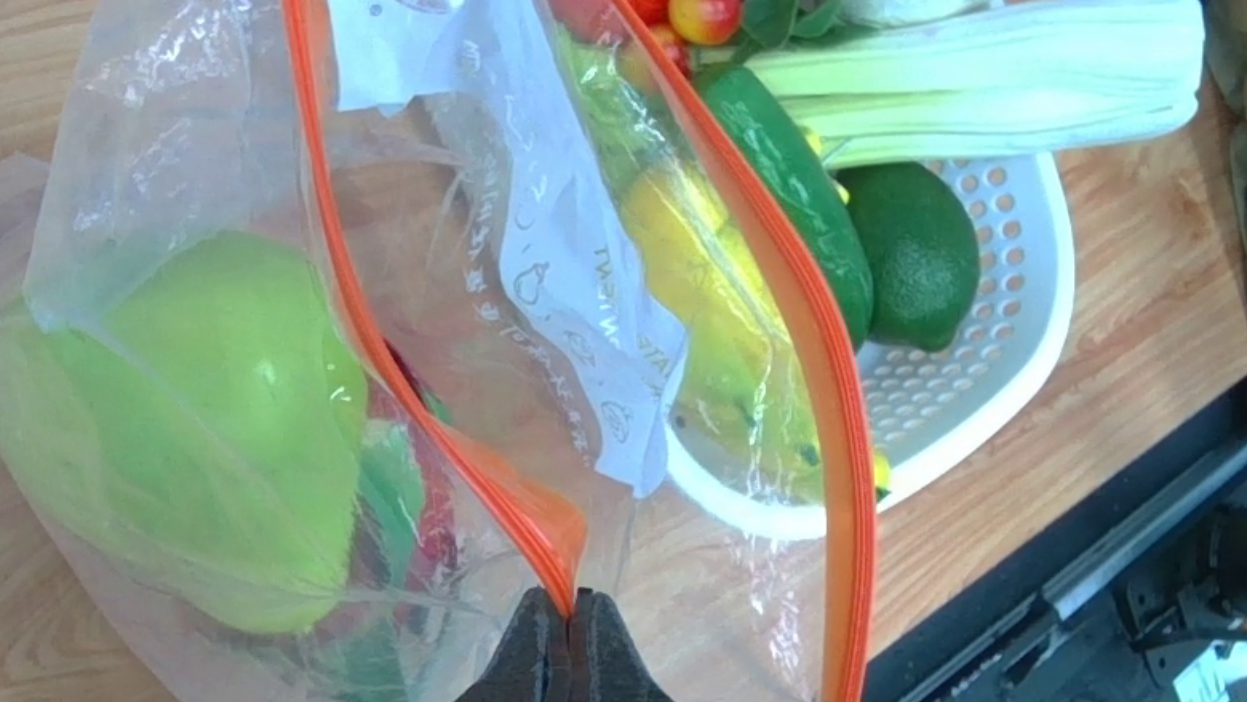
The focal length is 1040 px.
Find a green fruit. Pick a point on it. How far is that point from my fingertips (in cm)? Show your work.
Where the fingertips would meet: at (570, 621), depth ≈ 14.9 cm
Green fruit: at (913, 224), depth ≈ 42.1 cm
Forward = object depth - fingertip depth = 42.1 - 14.9 = 27.2 cm
Right of the fingertips ≈ 13.8 cm
Down from the fingertips ≈ -12.6 cm
Straight-line distance = sqrt(forward^2 + right^2 + down^2) = sqrt(27.2^2 + 13.8^2 + (-12.6)^2) = 33.0 cm
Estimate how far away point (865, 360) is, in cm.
45.6
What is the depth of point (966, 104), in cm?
39.0
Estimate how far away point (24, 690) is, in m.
0.311
